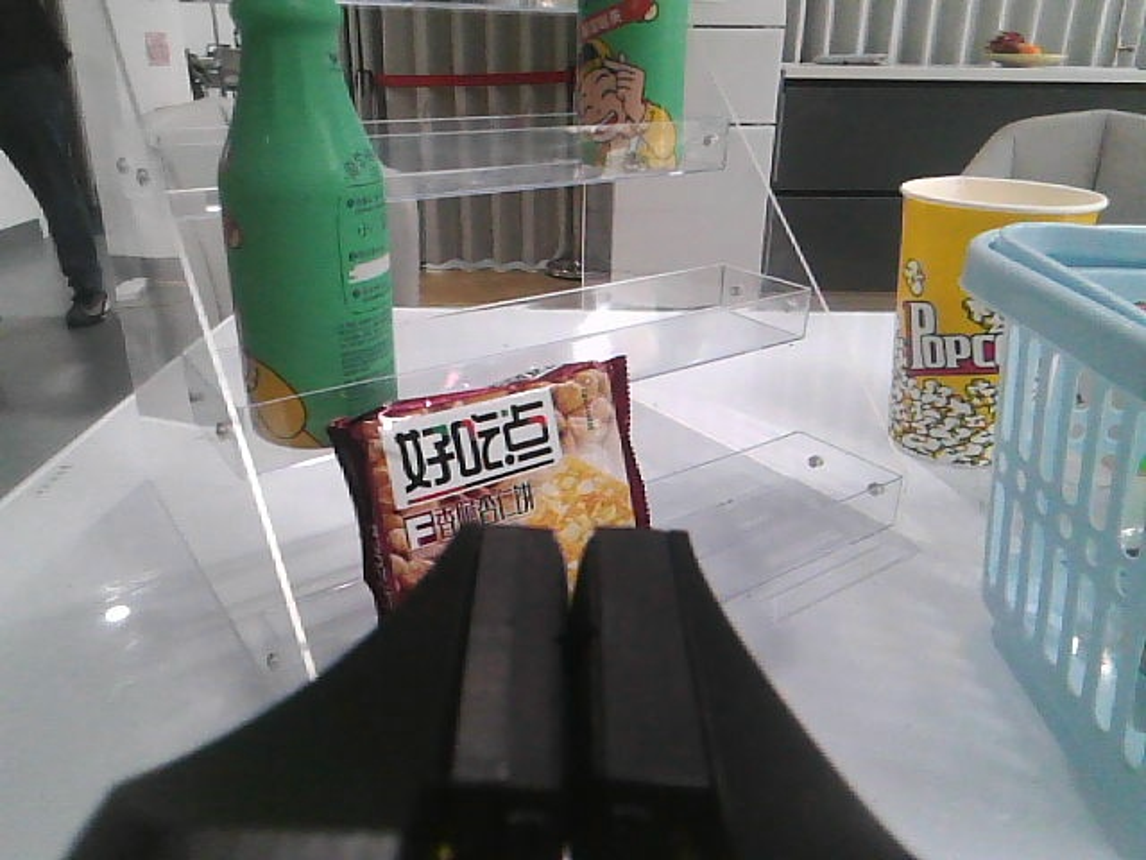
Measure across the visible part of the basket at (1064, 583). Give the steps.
Actual span ~ 21.9 cm
Opposite edges: (1054, 224), (1054, 730)
Span in pixels = 730 - 224 = 506 px
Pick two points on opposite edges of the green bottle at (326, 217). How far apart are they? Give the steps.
Actual span ~ 6.2 cm
Opposite edges: (225, 228), (383, 212)
Span in pixels = sqrt((383 - 225)**2 + (228 - 212)**2) = 159 px
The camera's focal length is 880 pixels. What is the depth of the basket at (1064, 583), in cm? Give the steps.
Depth = focal length * actual span / span in pixels = 880 * 21.9 / 506 = 38.1 cm
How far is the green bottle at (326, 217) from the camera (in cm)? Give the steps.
Depth = focal length * actual span / span in pixels = 880 * 6.2 / 159 = 34.3 cm
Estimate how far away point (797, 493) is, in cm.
56.0
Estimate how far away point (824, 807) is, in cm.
6.8
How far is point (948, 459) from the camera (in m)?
0.59
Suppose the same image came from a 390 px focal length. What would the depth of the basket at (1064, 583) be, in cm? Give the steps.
Depth = focal length * actual span / span in pixels = 390 * 21.9 / 506 = 16.9 cm
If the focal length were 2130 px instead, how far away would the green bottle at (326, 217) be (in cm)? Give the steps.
Depth = focal length * actual span / span in pixels = 2130 * 6.2 / 159 = 83.1 cm
